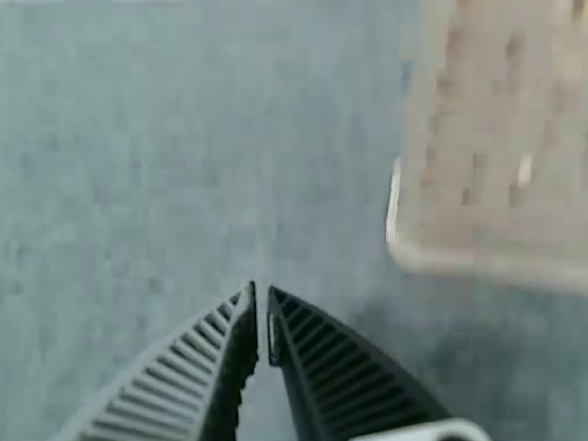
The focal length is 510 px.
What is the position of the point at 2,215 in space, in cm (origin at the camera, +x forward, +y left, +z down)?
(25.8, 14.4, -0.2)

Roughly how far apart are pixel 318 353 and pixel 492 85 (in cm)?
9.1

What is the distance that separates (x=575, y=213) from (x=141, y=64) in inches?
10.34

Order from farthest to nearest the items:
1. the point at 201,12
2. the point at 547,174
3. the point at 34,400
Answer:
the point at 201,12 > the point at 34,400 > the point at 547,174

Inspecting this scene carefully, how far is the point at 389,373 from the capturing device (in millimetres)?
92

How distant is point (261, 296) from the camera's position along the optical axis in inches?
8.58

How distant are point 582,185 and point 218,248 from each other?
0.149 m

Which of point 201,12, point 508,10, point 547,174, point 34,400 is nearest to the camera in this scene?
point 508,10

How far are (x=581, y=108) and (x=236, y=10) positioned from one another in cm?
27.1

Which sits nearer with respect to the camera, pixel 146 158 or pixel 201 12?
pixel 146 158

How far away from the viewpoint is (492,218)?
0.615 ft

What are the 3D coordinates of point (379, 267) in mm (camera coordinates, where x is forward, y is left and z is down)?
(220, -37, 20)

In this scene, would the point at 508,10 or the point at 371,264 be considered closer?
the point at 508,10

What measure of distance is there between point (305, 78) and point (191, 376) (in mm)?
242

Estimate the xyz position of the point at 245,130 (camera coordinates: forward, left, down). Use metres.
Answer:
(0.282, 0.027, -0.050)

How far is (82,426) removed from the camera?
0.081 metres

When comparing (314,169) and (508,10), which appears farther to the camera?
(314,169)

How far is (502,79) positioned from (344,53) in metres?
0.193

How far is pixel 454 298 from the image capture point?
0.208 metres

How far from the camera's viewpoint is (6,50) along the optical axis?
34.4cm

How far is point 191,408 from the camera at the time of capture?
0.280 ft

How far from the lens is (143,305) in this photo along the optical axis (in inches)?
8.70

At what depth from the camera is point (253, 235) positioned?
238mm
